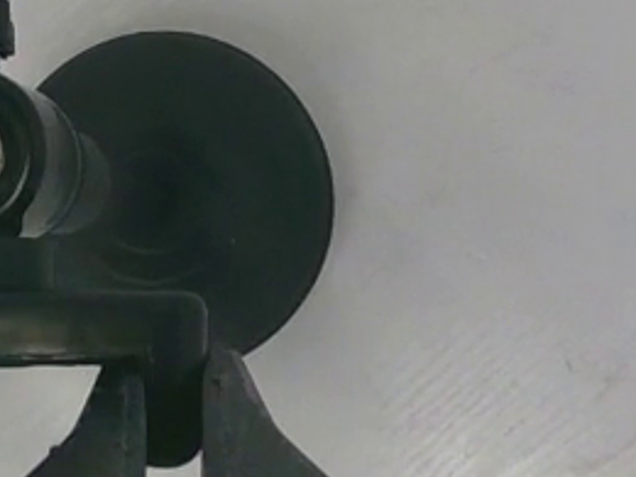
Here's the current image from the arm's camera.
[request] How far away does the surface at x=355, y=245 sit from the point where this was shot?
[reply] 31.1 cm
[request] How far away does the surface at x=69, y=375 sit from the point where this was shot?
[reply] 31.4 cm
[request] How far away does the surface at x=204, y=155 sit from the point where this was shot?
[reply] 30.0 cm
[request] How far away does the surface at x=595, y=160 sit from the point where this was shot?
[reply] 30.9 cm
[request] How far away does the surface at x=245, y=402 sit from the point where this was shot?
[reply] 11.7 cm
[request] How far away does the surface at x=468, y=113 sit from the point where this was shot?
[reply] 31.1 cm
